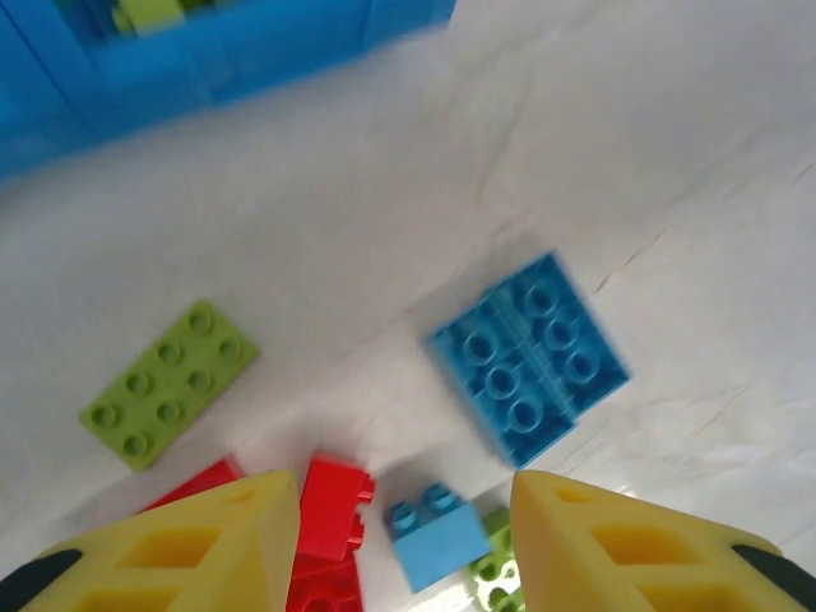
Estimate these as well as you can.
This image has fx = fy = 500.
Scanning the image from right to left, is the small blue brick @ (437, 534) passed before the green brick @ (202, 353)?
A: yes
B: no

A: yes

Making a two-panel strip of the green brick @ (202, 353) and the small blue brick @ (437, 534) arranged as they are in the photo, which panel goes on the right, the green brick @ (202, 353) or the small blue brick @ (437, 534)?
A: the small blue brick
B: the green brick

A: the small blue brick

